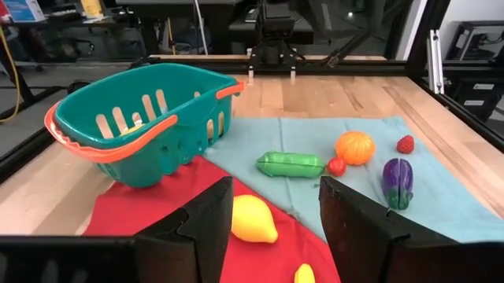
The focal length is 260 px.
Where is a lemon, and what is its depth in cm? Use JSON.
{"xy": [253, 225], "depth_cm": 24.2}
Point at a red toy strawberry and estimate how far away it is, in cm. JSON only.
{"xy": [405, 148], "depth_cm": 37.2}
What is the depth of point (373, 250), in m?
0.066
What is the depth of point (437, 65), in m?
0.565
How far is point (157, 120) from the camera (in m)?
0.269
